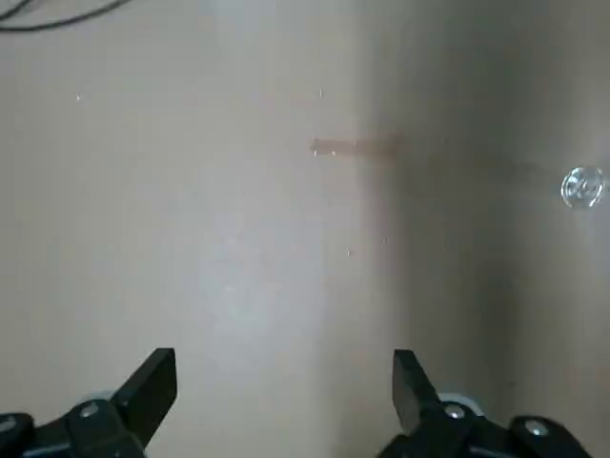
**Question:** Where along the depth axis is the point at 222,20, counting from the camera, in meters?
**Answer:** The point at 222,20 sits about 0.514 m away.

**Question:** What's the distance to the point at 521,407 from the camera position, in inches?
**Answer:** The depth is 23.2 in.

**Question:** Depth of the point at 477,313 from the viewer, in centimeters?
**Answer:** Close to 56.8 cm.

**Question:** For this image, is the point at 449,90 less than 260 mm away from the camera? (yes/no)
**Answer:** No.

